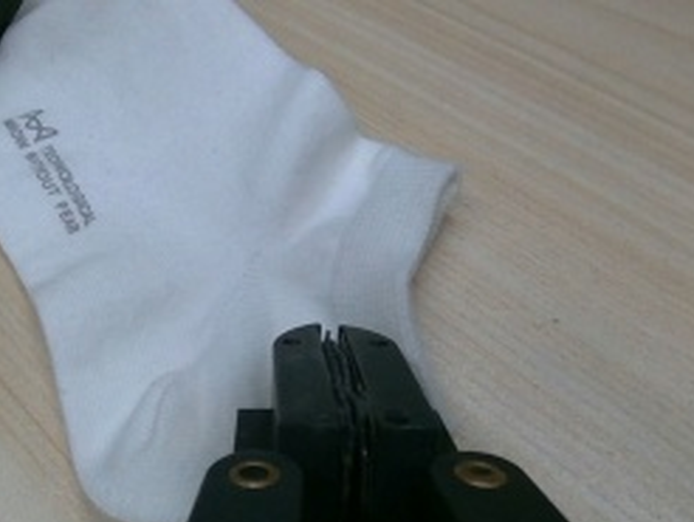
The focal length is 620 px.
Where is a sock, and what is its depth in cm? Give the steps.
Pixel: (207, 221)
Opposite edges: (22, 282), (369, 138)
Apparent size = √((369 − 22)² + (282 − 138)²) = 376 px
True size ≈ 7.7 cm
Depth = focal length × true size / apparent size = 620 × 7.7 / 376 = 12.7 cm
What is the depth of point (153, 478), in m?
0.093
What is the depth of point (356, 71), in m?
0.155
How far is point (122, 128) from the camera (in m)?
0.141
